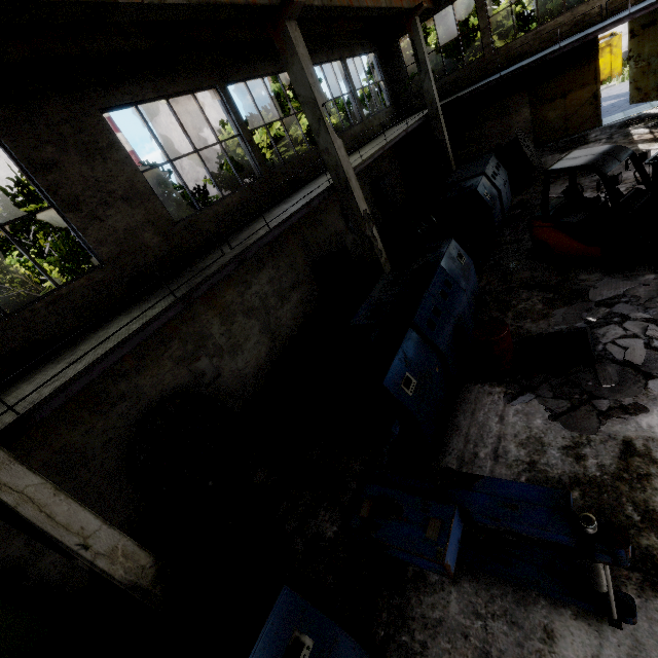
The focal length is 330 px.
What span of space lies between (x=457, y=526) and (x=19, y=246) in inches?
318

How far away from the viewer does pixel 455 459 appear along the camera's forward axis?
18.0 ft

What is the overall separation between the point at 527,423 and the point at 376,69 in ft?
64.9

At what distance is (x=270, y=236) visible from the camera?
738 centimetres

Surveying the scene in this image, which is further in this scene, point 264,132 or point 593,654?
point 264,132

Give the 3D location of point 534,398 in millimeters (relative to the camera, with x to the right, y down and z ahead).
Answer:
(3595, 1216, 5766)

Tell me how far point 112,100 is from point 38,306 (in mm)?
4779

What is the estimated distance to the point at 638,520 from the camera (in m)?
3.90

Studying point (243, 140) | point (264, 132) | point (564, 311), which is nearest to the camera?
point (564, 311)

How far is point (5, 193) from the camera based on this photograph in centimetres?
1300

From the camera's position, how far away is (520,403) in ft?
19.0

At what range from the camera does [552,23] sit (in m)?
14.3

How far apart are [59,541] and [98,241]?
5509 mm

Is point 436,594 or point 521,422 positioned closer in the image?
point 436,594

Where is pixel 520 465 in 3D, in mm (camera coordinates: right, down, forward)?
(2898, 2059, 4973)

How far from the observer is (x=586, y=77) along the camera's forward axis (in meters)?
15.1

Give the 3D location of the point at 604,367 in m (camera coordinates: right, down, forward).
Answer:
(4.53, 0.64, 5.42)

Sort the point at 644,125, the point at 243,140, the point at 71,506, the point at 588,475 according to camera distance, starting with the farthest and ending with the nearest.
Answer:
the point at 644,125 > the point at 243,140 > the point at 588,475 > the point at 71,506

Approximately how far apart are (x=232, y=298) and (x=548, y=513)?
8.30 meters

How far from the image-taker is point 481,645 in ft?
11.9

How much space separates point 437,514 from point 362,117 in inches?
680

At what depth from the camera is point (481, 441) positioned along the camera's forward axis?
5.55m

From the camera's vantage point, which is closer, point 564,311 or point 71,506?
point 71,506
